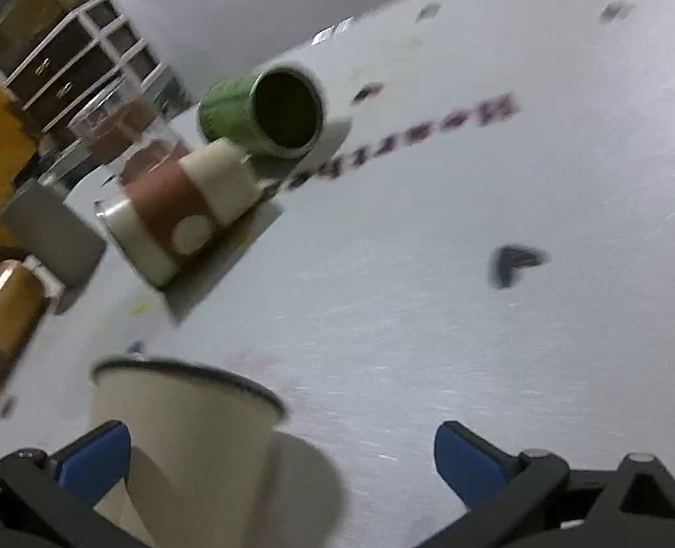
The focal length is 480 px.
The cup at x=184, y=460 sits 14.2 cm from the camera.
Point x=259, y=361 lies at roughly 24.4 cm from the camera.
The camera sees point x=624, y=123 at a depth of 22.3 cm.
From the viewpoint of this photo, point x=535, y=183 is 23.0 cm away.
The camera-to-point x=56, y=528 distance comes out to 5.5 cm.
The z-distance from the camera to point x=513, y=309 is 19.0 cm.
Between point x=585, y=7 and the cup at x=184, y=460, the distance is 43.0 cm.
